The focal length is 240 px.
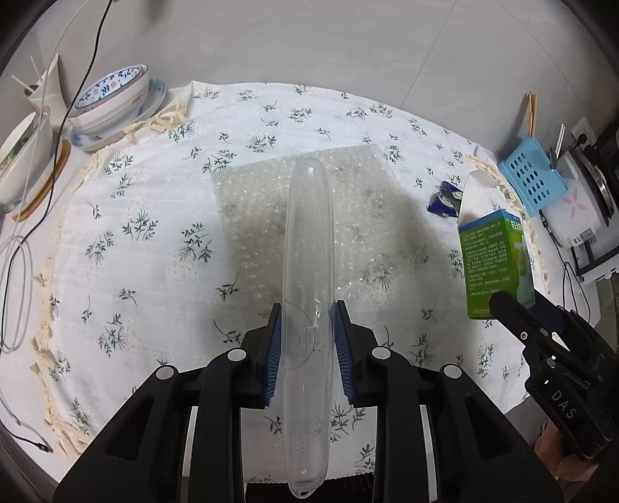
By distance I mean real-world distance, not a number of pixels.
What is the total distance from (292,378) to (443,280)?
0.222 meters

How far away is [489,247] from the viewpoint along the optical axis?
0.131 metres

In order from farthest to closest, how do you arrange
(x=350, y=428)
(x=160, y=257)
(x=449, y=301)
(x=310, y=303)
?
(x=449, y=301), (x=160, y=257), (x=350, y=428), (x=310, y=303)

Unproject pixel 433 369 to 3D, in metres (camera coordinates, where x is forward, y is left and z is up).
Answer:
(0.209, -0.135, -0.123)

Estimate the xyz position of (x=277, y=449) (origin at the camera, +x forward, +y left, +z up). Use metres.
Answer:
(0.158, 0.026, -0.173)

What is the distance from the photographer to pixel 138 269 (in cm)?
19.5

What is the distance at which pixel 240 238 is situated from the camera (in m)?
0.227

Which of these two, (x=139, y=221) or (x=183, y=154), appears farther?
(x=183, y=154)

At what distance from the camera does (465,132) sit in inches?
16.00

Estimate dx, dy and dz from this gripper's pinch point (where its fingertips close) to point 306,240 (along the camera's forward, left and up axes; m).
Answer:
(0.003, 0.000, 0.043)

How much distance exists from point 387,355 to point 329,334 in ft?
0.168

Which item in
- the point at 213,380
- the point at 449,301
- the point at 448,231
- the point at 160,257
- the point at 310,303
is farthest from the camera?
the point at 448,231

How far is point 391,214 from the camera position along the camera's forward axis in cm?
27.1

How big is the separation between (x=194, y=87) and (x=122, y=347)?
411 millimetres

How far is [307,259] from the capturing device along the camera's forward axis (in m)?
0.131

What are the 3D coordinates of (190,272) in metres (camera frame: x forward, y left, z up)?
(0.206, 0.111, -0.017)

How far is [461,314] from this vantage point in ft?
0.792

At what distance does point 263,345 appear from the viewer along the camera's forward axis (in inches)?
3.35

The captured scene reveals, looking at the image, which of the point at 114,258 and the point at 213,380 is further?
the point at 114,258

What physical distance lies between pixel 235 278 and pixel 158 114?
263 millimetres

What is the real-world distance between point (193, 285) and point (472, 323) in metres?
0.322

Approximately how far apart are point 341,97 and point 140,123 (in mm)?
333

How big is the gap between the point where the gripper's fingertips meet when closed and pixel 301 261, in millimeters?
31

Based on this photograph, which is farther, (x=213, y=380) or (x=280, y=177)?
(x=280, y=177)

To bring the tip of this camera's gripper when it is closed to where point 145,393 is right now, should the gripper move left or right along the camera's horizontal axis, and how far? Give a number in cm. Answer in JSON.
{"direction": "left", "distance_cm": 4.7}

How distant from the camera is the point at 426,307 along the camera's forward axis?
235mm

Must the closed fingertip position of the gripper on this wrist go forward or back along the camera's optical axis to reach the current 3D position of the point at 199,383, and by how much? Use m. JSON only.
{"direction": "back", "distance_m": 0.067}
